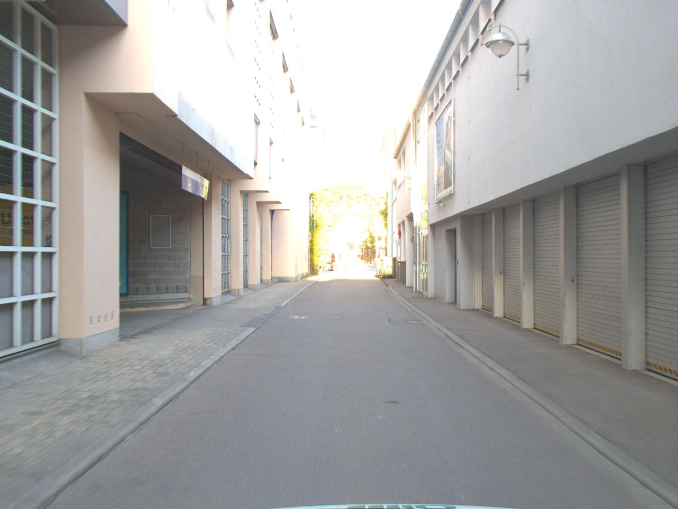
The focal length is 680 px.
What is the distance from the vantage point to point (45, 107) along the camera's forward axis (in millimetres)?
9755

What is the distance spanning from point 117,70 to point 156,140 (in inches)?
155

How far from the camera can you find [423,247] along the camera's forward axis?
90.7 ft

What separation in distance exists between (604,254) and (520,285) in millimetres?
5052

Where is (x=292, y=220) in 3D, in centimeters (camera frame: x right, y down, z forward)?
(-261, -182, 3878)

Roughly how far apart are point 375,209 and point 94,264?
44.7 meters

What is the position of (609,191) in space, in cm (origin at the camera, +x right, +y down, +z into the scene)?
(415, -91, 1031)

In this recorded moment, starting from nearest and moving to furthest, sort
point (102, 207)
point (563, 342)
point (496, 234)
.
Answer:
point (102, 207) → point (563, 342) → point (496, 234)

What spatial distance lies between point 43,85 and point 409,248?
25.9 m

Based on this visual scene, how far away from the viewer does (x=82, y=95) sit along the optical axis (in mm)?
10001

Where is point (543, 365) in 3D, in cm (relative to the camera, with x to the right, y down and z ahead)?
(287, 148, 948)

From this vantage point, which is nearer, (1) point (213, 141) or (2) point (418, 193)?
(1) point (213, 141)

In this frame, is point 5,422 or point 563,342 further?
point 563,342

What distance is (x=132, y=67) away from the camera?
10011 millimetres

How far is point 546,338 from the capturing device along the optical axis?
12267 millimetres

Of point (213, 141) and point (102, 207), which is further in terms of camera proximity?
point (213, 141)

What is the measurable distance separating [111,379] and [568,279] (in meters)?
7.47

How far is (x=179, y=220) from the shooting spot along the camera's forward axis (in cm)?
1932

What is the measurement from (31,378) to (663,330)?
7843mm

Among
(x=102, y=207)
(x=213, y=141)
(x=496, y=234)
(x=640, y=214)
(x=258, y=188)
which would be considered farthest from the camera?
(x=258, y=188)

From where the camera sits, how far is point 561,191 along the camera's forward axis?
41.3 ft

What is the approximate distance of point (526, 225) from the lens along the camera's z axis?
14.3 m

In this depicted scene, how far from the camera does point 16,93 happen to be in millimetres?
8730
